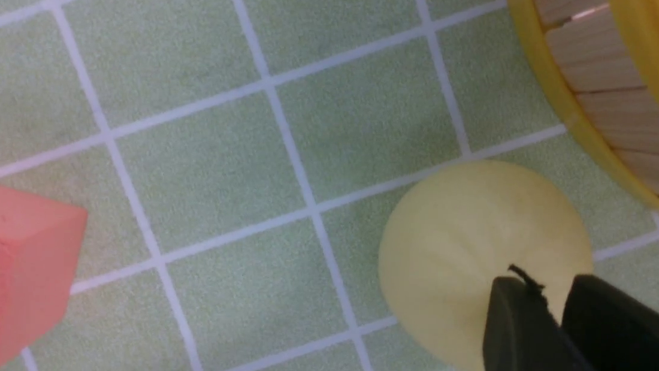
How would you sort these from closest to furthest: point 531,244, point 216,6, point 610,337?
point 610,337
point 531,244
point 216,6

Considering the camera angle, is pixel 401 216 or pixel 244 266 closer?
pixel 401 216

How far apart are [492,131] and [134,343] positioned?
124 mm

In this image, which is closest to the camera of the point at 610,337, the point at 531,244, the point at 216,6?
the point at 610,337

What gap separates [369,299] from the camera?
163 mm

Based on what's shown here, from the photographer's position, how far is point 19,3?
0.152 meters

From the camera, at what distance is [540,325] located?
0.095 m

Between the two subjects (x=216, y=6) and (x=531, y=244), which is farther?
(x=216, y=6)

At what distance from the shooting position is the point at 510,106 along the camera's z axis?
0.156 meters

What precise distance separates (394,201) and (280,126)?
40 mm

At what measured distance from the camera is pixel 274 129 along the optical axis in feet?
0.513

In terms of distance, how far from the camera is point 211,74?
0.154 meters

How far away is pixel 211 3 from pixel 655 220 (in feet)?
0.471

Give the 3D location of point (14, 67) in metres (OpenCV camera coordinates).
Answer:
(-0.089, -0.033, 0.154)

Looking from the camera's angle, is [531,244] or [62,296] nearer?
[531,244]

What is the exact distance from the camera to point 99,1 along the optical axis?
0.497 ft

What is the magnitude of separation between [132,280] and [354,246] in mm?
67

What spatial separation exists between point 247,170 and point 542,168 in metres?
0.086

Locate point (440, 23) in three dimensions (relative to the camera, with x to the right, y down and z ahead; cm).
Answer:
(3.1, -4.6, 15.2)

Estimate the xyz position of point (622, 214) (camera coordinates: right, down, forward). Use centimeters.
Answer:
(8.7, 0.9, 16.0)

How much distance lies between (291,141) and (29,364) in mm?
105

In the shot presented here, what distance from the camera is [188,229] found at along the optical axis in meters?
0.160

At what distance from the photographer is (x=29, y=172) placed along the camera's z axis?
0.158 metres
